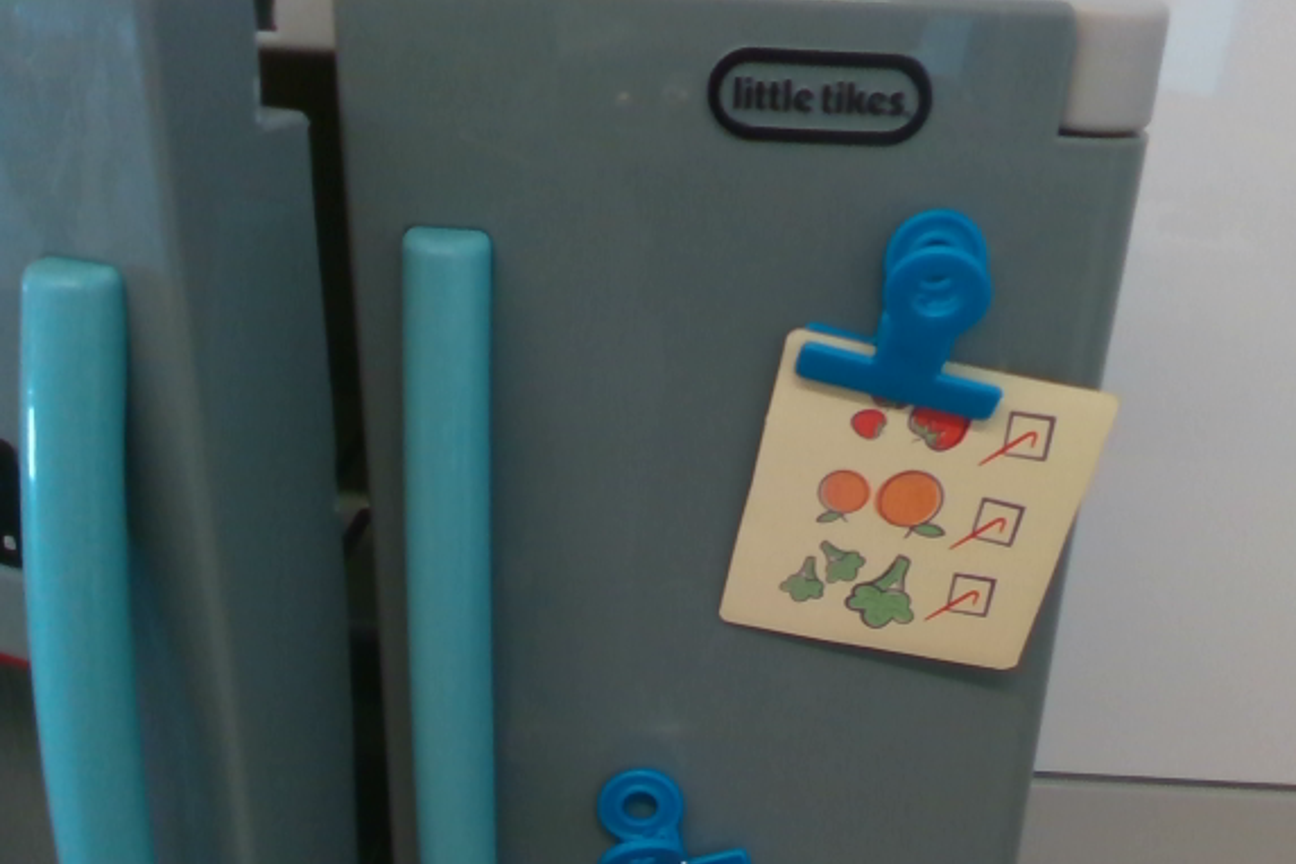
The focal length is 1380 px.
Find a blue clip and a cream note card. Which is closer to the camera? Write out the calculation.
Blue clip: at (921, 306), depth ≈ 29.7 cm
Cream note card: at (917, 523), depth ≈ 32.8 cm
Compare the depths: 29.7 < 32.8
Closer to the camera: blue clip
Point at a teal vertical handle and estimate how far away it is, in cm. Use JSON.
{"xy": [451, 643], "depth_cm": 33.0}
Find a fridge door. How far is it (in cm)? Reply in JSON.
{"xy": [745, 283], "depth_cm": 31.3}
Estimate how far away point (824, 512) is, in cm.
33.2
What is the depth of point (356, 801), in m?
0.37
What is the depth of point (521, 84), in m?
0.30
